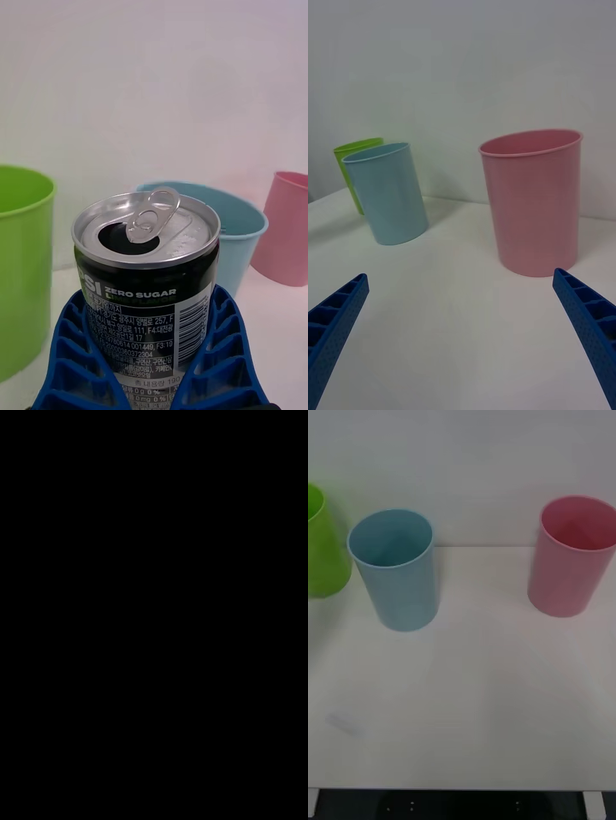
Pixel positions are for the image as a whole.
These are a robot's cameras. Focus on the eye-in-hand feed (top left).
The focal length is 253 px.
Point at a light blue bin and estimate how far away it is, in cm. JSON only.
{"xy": [248, 237], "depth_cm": 25.7}
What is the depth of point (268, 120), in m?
0.615
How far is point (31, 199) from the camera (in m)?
0.346
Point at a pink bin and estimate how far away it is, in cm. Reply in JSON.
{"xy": [286, 231], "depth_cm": 52.6}
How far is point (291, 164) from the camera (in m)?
0.732
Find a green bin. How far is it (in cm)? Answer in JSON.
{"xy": [22, 269], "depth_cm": 26.3}
